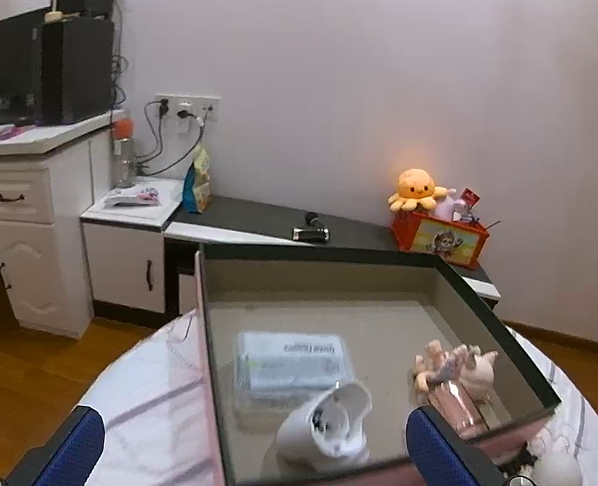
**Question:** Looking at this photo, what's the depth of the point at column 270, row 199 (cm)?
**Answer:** 143.4 centimetres

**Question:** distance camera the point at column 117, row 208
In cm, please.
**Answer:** 111.1 centimetres

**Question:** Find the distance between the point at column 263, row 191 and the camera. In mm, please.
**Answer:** 1422 millimetres

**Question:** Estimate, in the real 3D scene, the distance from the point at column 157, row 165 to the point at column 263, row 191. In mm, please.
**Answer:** 433 millimetres

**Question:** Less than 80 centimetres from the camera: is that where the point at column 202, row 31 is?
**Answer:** no

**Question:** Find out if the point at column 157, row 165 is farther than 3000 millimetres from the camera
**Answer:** no

